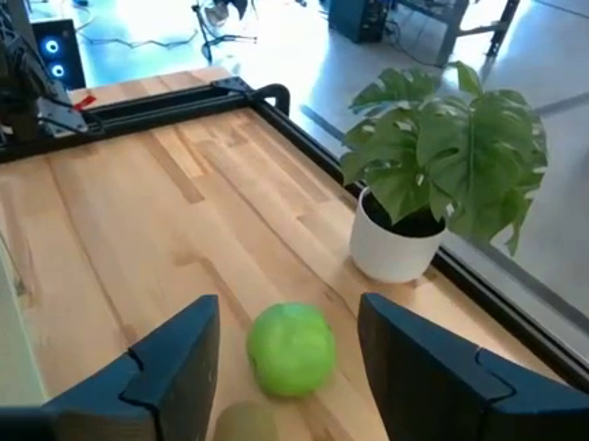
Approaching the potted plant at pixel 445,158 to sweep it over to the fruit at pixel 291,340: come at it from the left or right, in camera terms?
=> Right
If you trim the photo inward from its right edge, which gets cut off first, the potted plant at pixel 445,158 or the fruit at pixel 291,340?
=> The potted plant
